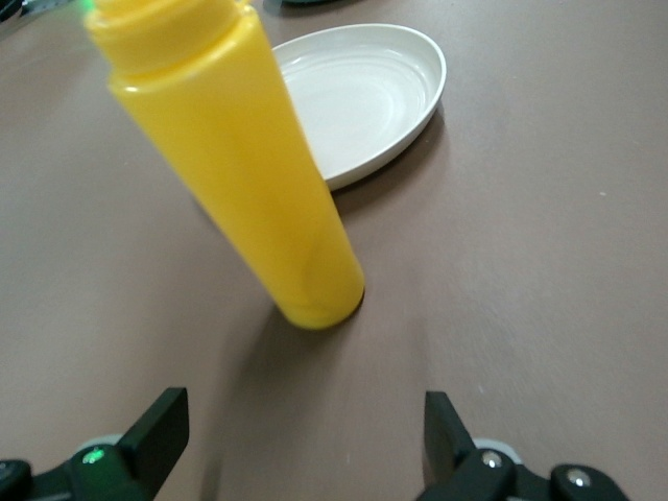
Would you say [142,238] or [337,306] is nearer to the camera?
[337,306]

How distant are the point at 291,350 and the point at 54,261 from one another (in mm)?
211

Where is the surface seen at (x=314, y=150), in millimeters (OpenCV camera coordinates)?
(-15, -69, 273)

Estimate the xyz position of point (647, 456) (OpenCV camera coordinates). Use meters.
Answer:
(0.103, 0.068, 0.132)

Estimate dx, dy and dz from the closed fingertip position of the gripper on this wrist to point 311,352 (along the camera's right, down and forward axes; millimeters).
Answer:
(-1, -13, 25)

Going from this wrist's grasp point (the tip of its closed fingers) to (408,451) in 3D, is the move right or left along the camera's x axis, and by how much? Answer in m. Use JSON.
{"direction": "right", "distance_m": 0.038}

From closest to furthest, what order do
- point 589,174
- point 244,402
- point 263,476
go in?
point 263,476 → point 244,402 → point 589,174

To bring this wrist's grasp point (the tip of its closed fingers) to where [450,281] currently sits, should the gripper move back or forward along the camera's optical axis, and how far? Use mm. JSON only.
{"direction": "forward", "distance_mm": 29}

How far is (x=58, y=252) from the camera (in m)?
0.296

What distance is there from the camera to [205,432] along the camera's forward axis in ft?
0.583

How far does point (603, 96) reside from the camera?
0.242 metres

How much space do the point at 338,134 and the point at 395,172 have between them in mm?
56

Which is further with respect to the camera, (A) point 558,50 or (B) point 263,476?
(A) point 558,50

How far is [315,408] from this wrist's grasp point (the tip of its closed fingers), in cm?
1.0

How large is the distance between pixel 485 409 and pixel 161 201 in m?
0.257

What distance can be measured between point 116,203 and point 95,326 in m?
0.117

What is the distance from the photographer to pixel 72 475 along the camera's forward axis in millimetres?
99

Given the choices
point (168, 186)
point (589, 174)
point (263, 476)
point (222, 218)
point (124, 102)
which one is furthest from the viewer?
point (168, 186)

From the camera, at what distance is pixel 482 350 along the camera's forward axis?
0.552 feet

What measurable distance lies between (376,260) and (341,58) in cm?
20.8

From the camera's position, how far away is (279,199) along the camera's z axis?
130 millimetres

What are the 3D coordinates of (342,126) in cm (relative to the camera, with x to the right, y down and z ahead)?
(0.4, -8.8, 28.4)

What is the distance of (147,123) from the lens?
10.6cm

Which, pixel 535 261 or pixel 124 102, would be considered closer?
pixel 124 102

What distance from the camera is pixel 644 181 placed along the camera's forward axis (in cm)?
19.8

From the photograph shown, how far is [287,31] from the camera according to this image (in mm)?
435

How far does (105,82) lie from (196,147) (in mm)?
482
